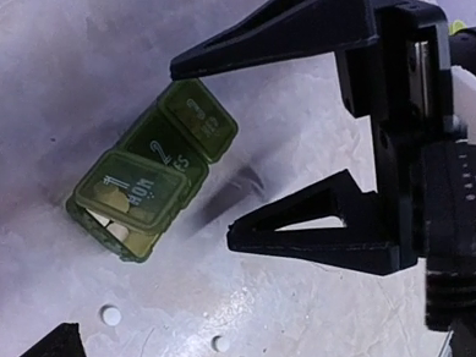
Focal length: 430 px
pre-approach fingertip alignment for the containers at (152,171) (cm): left by 4.2, then up by 0.6
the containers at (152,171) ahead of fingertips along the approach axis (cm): 7.3
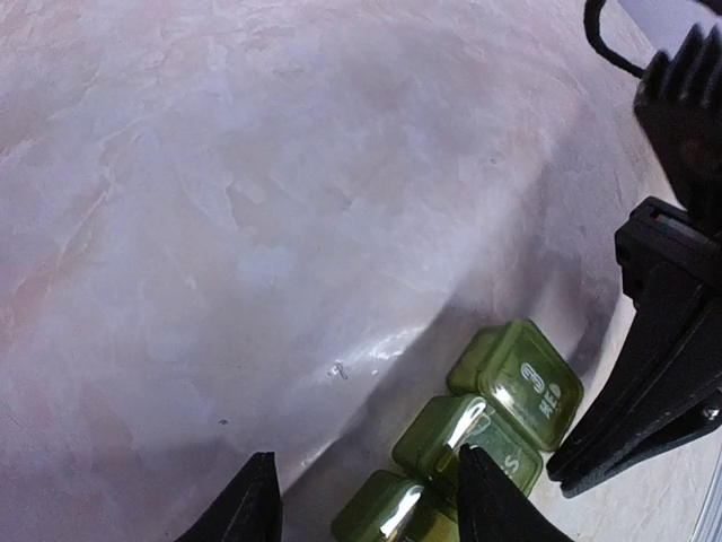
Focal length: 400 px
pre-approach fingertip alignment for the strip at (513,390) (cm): right by 4.3, then up by 0.9
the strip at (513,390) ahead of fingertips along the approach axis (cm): 1.8
